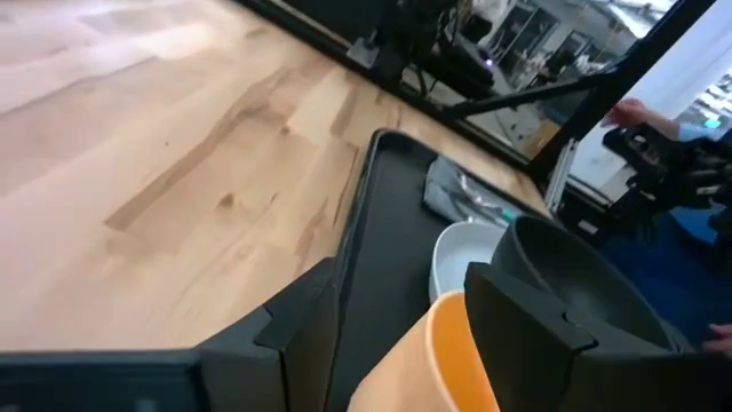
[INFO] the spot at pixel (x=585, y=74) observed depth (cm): 72
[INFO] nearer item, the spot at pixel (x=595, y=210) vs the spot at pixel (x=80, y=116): spot at pixel (x=80, y=116)
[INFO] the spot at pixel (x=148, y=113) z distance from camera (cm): 32
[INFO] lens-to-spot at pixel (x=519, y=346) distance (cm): 7
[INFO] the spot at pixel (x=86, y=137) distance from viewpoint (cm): 27
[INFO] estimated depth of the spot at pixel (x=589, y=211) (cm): 93
